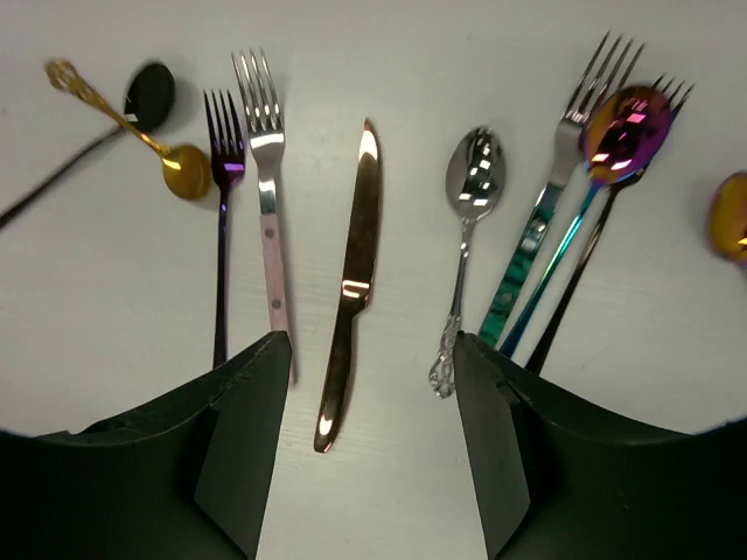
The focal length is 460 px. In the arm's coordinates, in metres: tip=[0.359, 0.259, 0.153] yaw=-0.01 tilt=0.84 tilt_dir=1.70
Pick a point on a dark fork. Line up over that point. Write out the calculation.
Dark fork: at (220, 235)
Where the gripper would land: (408, 305)
Offset right in the image: about -0.124 m
Offset up in the image: about 0.046 m
Image right, in the arm's axes = (cos(yaw), sin(yaw)) = (cos(-0.01), sin(-0.01)) = (1.000, -0.010)
Image up, in the arm's axes = (-sin(yaw), cos(yaw)) = (0.010, 1.000)
Move = offset right * image right + offset up * image up = -0.124 * (1.000, -0.010) + 0.046 * (0.010, 1.000) = (-0.124, 0.047) m
New position = tip + move = (0.359, 0.259) + (-0.124, 0.047) = (0.235, 0.306) m
Distance to move = sqrt((-0.124)^2 + 0.047^2) = 0.133 m
Lined up already (within 0.02 m)? 0.133 >= 0.02, so no
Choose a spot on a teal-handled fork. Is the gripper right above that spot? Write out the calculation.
Teal-handled fork: at (538, 239)
Where the gripper would land: (408, 305)
Offset right in the image: about 0.077 m
Offset up in the image: about 0.040 m
Image right, in the arm's axes = (cos(yaw), sin(yaw)) = (cos(-0.01), sin(-0.01)) = (1.000, -0.010)
Image up, in the arm's axes = (-sin(yaw), cos(yaw)) = (0.010, 1.000)
Move = offset right * image right + offset up * image up = 0.077 * (1.000, -0.010) + 0.040 * (0.010, 1.000) = (0.077, 0.039) m
New position = tip + move = (0.359, 0.259) + (0.077, 0.039) = (0.436, 0.298) m
Distance to move = sqrt(0.077^2 + 0.039^2) = 0.086 m
Lined up (within 0.02 m)? 0.086 >= 0.02, so no
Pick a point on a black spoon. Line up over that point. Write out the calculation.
Black spoon: at (149, 91)
Where the gripper would land: (408, 305)
Offset right in the image: about -0.161 m
Offset up in the image: about 0.136 m
Image right, in the arm's axes = (cos(yaw), sin(yaw)) = (cos(-0.01), sin(-0.01)) = (1.000, -0.010)
Image up, in the arm's axes = (-sin(yaw), cos(yaw)) = (0.010, 1.000)
Move = offset right * image right + offset up * image up = -0.161 * (1.000, -0.010) + 0.136 * (0.010, 1.000) = (-0.160, 0.138) m
New position = tip + move = (0.359, 0.259) + (-0.160, 0.138) = (0.199, 0.397) m
Distance to move = sqrt((-0.160)^2 + 0.138^2) = 0.211 m
Lined up already (within 0.02 m)? 0.211 >= 0.02, so no
